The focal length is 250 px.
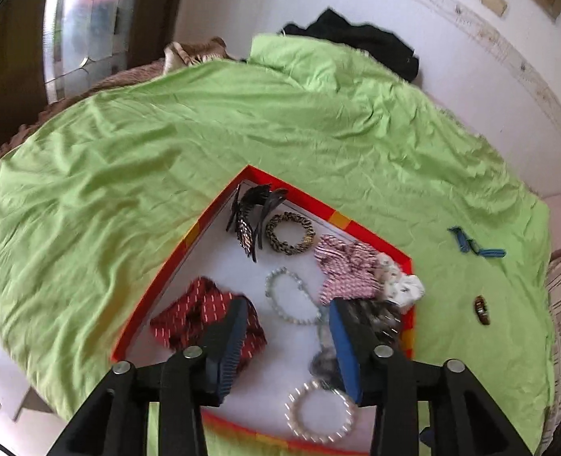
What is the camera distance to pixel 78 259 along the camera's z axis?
0.579 ft

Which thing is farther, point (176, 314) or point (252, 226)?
point (252, 226)

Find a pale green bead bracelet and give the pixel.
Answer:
(291, 295)

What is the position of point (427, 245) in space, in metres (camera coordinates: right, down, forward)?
(0.262, 0.029, 0.386)

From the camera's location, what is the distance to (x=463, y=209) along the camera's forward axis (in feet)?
1.64

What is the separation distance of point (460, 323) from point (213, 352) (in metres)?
0.41

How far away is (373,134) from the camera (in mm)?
519

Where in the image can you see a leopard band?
(291,233)

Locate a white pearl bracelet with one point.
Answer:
(318,410)

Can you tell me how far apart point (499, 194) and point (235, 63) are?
757mm

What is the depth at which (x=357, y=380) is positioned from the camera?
64 mm

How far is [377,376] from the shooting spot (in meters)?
0.06

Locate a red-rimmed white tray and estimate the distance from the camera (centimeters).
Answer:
[365,233], 31.4 centimeters

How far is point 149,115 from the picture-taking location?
33.0 centimetres

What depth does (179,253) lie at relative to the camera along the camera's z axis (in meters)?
0.21

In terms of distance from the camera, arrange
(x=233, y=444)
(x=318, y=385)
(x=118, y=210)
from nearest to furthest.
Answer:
(x=233, y=444) < (x=318, y=385) < (x=118, y=210)

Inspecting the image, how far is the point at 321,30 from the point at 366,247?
0.64 meters

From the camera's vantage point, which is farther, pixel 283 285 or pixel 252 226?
pixel 252 226

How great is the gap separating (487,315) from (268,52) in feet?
2.60

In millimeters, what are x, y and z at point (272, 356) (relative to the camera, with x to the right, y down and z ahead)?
(-8, 113, 198)

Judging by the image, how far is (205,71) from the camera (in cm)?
44.6
